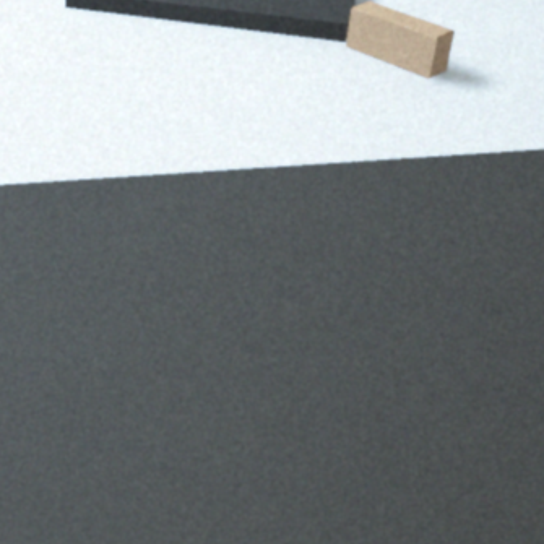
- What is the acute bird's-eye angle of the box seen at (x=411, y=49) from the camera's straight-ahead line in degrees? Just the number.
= 53
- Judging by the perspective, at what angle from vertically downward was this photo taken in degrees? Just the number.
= 54
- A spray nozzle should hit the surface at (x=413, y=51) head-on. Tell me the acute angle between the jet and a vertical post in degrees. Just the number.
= 90
